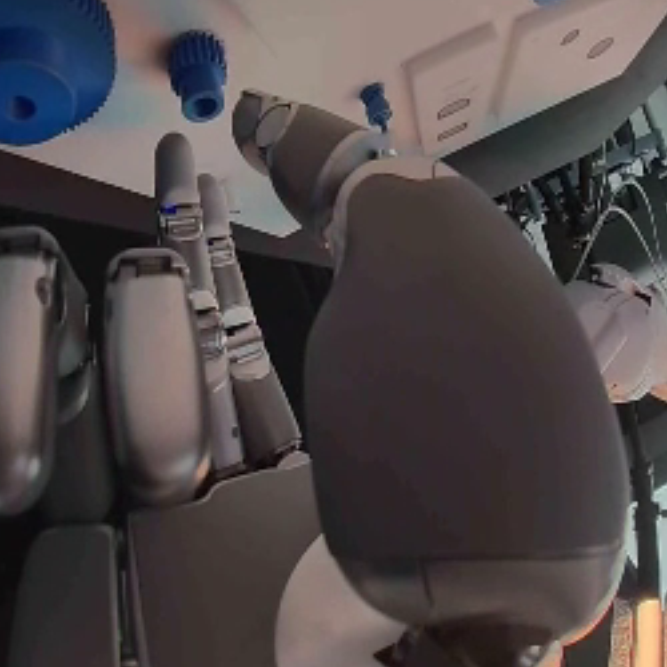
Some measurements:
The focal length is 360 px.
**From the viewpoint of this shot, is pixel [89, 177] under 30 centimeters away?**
Yes.

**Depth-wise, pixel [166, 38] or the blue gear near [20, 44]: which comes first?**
That would be the blue gear near [20, 44].

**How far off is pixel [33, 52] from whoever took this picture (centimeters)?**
6.2 centimeters or so.

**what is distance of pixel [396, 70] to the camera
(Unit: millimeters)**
Approximately 173 millimeters.

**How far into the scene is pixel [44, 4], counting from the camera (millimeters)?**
About 57 millimeters.

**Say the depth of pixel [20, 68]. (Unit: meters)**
Its depth is about 0.061 meters.

